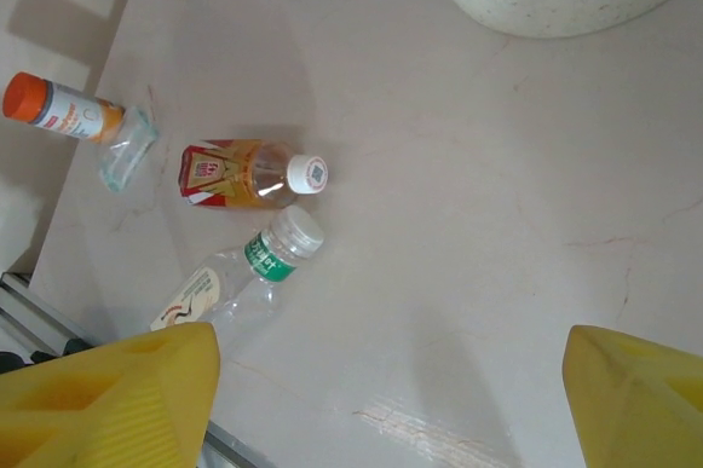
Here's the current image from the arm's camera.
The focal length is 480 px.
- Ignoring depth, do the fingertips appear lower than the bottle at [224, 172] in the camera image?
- Yes.
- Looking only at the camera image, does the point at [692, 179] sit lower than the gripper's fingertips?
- No.
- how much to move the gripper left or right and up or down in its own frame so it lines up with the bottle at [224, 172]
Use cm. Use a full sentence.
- To center the bottle at [224, 172] on the tool axis, the gripper moves 13.2 centimeters left and 9.4 centimeters down.
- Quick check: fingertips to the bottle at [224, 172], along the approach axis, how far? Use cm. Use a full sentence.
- The approach-axis offset between the TCP and the bottle at [224, 172] is 26.9 centimeters.
